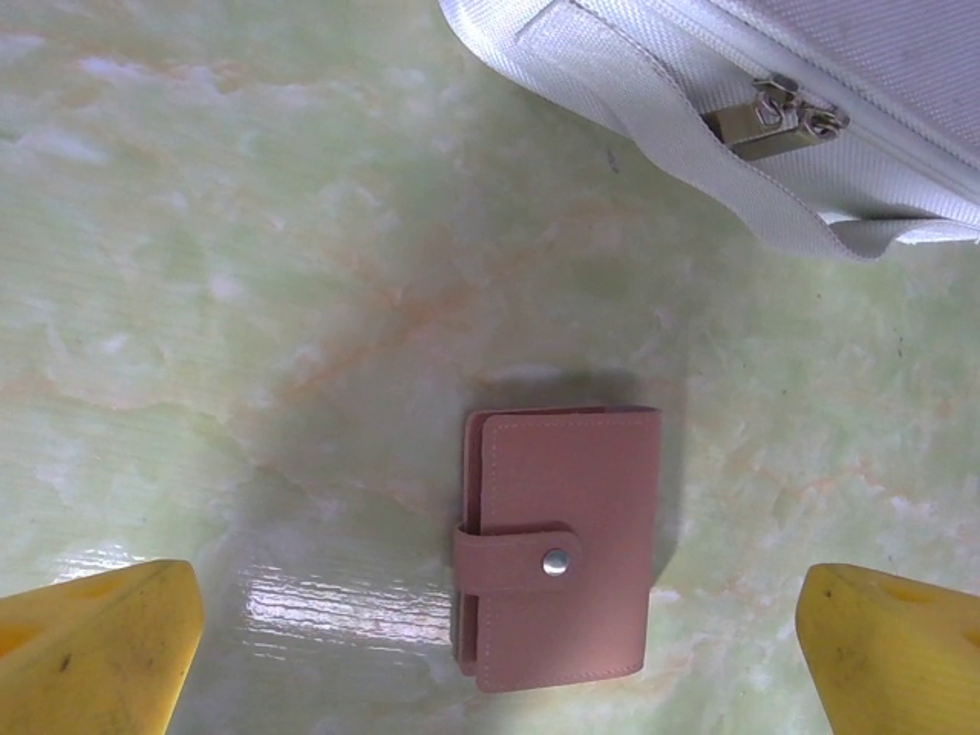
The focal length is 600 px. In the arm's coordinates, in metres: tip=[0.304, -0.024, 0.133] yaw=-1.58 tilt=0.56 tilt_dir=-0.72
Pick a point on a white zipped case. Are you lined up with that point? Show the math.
White zipped case: at (735, 94)
Going straight down, the gripper lands at: (365, 418)
Error right in the picture ≈ 0.086 m
Error up in the picture ≈ 0.097 m
Picture right, in the arm's axes = (cos(yaw), sin(yaw)) = (cos(-1.58), sin(-1.58)) = (-0.009, -1.000)
Picture up, in the arm's axes = (-sin(yaw), cos(yaw)) = (1.000, -0.009)
Move = error right × picture right + error up × picture up = 0.086 × (-0.009, -1.000) + 0.097 × (1.000, -0.009) = (0.096, -0.087) m
Goal = tip + move = (0.304, -0.024) + (0.096, -0.087) = (0.400, -0.111) m
Distance to move = √(0.096² + (-0.087)²) = 0.130 m
Lined up (within 0.02 m)? 0.130 ≥ 0.02, so no
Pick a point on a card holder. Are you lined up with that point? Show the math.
Card holder: at (561, 565)
Going straight down, the gripper lands at: (365, 418)
Error right in the picture ≈ 0.064 m
Error up in the picture ≈ -0.052 m
Picture right, in the arm's axes = (cos(yaw), sin(yaw)) = (cos(-1.58), sin(-1.58)) = (-0.009, -1.000)
Picture up, in the arm's axes = (-sin(yaw), cos(yaw)) = (1.000, -0.009)
Move = error right × picture right + error up × picture up = 0.064 × (-0.009, -1.000) + (-0.052) × (1.000, -0.009) = (-0.053, -0.064) m
Goal = tip + move = (0.304, -0.024) + (-0.053, -0.064) = (0.251, -0.088) m
Distance to move = √((-0.053)² + (-0.064)²) = 0.083 m
Lined up (within 0.02 m)? 0.083 ≥ 0.02, so no
